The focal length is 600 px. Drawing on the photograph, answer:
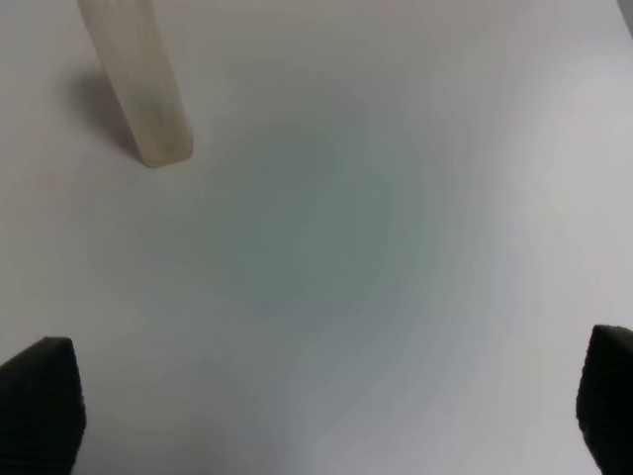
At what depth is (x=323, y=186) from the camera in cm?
45.5

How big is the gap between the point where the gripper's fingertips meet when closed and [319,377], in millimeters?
246

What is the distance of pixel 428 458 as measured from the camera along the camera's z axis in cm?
33.3

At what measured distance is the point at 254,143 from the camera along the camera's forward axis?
480 millimetres

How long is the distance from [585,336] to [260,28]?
0.393 m

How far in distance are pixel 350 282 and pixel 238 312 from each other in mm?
76

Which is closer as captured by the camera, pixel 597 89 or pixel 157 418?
pixel 157 418

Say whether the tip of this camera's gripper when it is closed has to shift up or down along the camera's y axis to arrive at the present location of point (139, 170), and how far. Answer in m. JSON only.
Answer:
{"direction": "up", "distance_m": 0.081}

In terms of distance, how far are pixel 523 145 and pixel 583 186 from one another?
5.6 centimetres

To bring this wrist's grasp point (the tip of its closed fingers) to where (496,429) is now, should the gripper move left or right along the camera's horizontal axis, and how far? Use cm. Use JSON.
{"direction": "right", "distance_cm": 9.8}

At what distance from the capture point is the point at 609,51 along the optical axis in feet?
1.846

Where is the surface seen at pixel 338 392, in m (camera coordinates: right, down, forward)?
(0.012, 0.091, 0.355)

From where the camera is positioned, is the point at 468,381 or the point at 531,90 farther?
the point at 531,90

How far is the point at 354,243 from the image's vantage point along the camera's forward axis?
1.383ft

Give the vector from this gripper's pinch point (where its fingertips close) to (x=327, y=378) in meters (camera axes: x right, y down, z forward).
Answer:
(0.003, 0.054, 0.240)

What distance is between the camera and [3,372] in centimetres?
10.2

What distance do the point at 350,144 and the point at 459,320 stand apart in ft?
0.562

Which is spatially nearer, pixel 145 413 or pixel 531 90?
pixel 145 413

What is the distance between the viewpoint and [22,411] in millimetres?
98

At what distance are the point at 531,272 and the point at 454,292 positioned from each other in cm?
5.7

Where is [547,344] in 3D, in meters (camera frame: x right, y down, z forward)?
(0.142, 0.066, 0.377)

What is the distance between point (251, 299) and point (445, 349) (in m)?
0.127

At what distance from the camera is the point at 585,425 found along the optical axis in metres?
0.122

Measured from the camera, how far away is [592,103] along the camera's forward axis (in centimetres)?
51.8

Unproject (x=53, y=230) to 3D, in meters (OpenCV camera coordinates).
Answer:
(-0.185, -0.006, 0.424)
